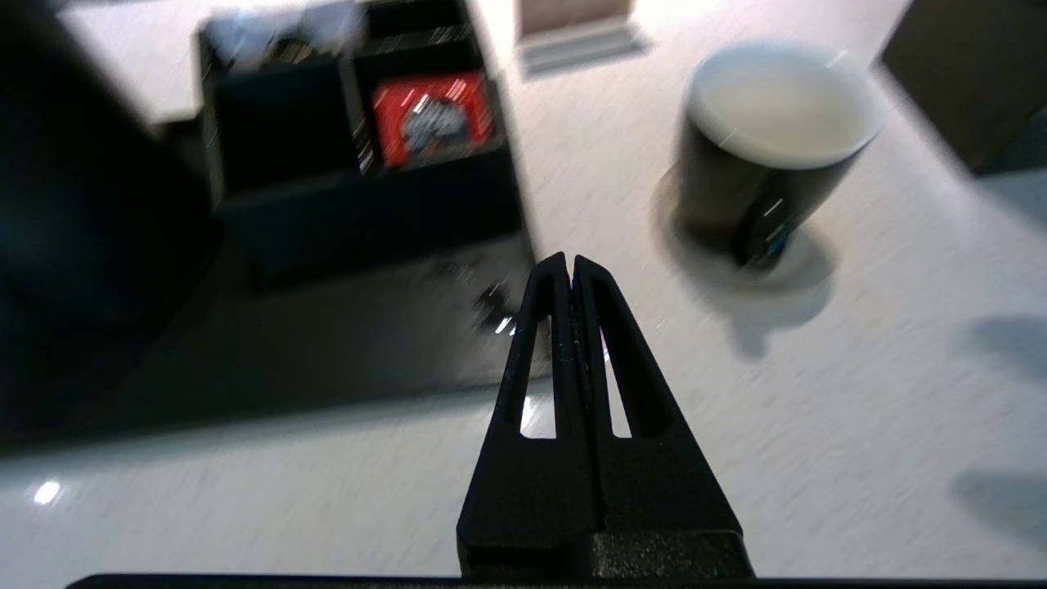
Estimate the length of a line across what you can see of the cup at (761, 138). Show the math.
Physical span: about 8.8 cm
Endpoints: (690, 83), (831, 192)
Apparent span = sqrt((831 - 690)^2 + (192 - 83)^2) = 178 px
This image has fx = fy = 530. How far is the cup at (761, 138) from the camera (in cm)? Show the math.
Depth = focal length * physical span / apparent span = 530 * 8.8 / 178 = 26.2 cm
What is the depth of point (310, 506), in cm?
25.6
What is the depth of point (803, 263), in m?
0.33
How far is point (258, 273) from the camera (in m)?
0.32
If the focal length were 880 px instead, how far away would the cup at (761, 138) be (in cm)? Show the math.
Depth = focal length * physical span / apparent span = 880 * 8.8 / 178 = 43.5 cm
